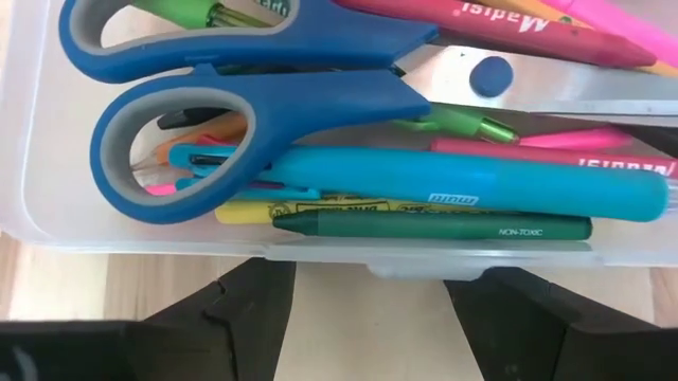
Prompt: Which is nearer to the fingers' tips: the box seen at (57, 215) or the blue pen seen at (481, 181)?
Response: The blue pen

